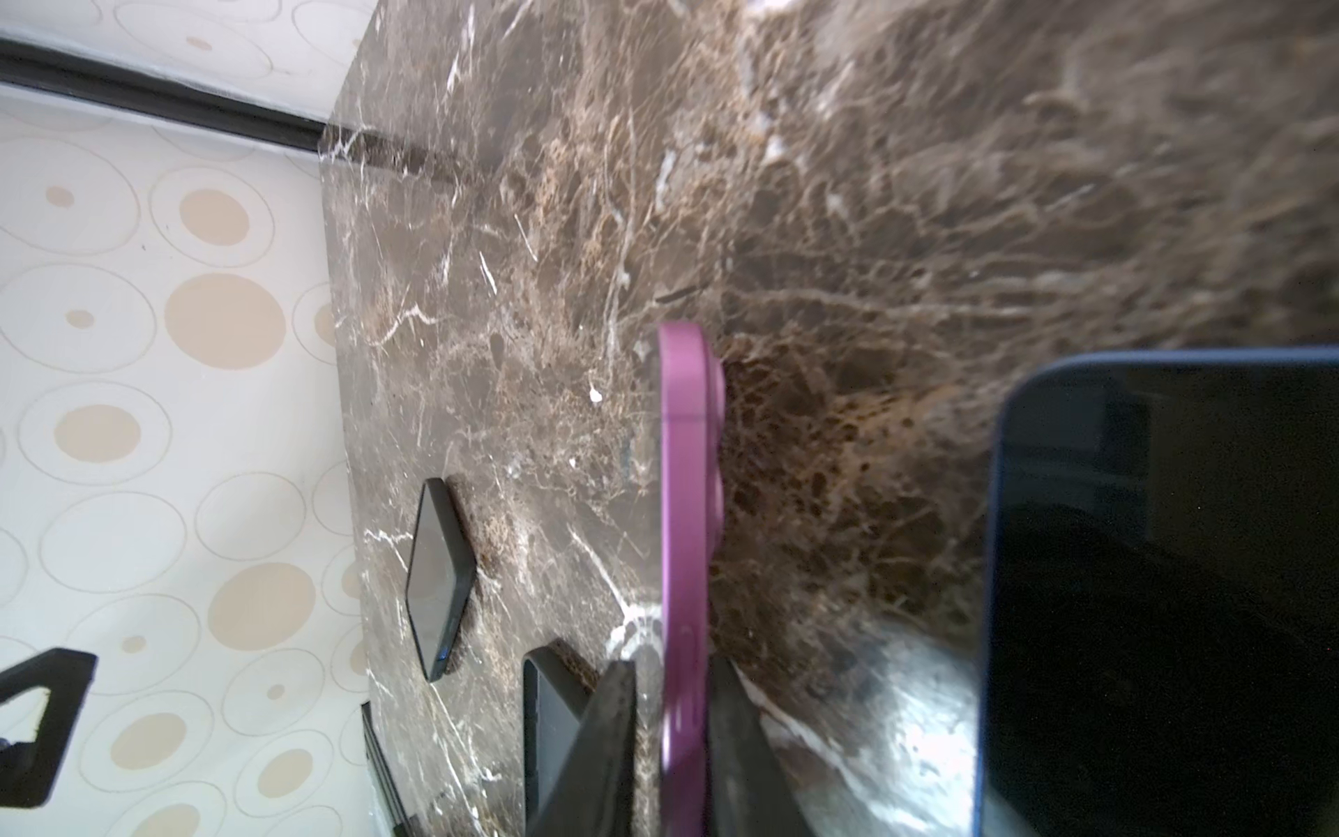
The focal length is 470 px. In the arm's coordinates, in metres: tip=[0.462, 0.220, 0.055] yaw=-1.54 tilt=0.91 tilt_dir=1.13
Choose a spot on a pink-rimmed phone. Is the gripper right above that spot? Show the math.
Pink-rimmed phone: pixel (685, 739)
Going straight down, the gripper lands at: (773, 617)
Gap right in the picture ≈ 0.020 m (as if seen from straight overhead; perspective puts the point's pixel left of the landing spot)
Gap up in the picture ≈ 0.007 m (as if seen from straight overhead; perspective puts the point's pixel below the landing spot)
Picture right, in the arm's axes = (cos(yaw), sin(yaw)) = (cos(-1.54), sin(-1.54)) = (0.031, -1.000)
Picture up, in the arm's axes = (-sin(yaw), cos(yaw)) = (1.000, 0.031)
Move = gap right × picture right + gap up × picture up = 0.020 × (0.031, -1.000) + 0.007 × (1.000, 0.031) = (0.008, -0.020) m
Goal = tip + move = (0.462, 0.220) + (0.008, -0.020) = (0.470, 0.200) m
Length of the move = √(0.008² + (-0.020)²) = 0.022 m
Lined up (within 0.02 m)? 0.022 ≥ 0.02, so no
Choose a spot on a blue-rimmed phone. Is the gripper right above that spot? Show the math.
Blue-rimmed phone: pixel (1160, 695)
Going straight down, the gripper lands at: (773, 617)
Gap right in the picture ≈ 0.068 m
Gap up in the picture ≈ 0.019 m (as if seen from straight overhead; perspective puts the point's pixel below the landing spot)
Picture right, in the arm's axes = (cos(yaw), sin(yaw)) = (cos(-1.54), sin(-1.54)) = (0.031, -1.000)
Picture up, in the arm's axes = (-sin(yaw), cos(yaw)) = (1.000, 0.031)
Move = gap right × picture right + gap up × picture up = 0.068 × (0.031, -1.000) + 0.019 × (1.000, 0.031) = (0.021, -0.067) m
Goal = tip + move = (0.462, 0.220) + (0.021, -0.067) = (0.483, 0.153) m
Length of the move = √(0.021² + (-0.067)²) = 0.070 m
Lined up (within 0.02 m)? 0.070 ≥ 0.02, so no
